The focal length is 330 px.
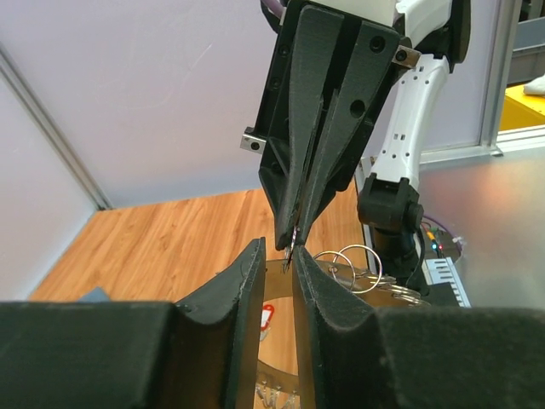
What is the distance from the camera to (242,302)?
80mm

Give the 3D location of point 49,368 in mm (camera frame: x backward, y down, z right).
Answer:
(-31, 15, -21)

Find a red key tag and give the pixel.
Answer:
(265, 317)

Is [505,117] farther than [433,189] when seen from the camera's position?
Yes

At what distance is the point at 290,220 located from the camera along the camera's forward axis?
0.156 metres

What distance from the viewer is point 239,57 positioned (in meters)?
0.695

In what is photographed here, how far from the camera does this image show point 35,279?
0.742 m

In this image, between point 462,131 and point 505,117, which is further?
point 505,117

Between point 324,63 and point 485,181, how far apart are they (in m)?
0.627

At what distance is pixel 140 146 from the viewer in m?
0.849

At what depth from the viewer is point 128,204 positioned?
97.7cm

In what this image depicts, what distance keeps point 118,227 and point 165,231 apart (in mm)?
150

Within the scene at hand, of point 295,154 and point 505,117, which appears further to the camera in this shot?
point 505,117

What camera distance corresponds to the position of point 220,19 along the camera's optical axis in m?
0.653

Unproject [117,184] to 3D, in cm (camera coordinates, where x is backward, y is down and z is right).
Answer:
(-93.1, -6.5, -45.0)

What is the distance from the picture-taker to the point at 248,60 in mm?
697

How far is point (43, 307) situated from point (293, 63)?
159 millimetres

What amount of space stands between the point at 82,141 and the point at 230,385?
0.954 metres
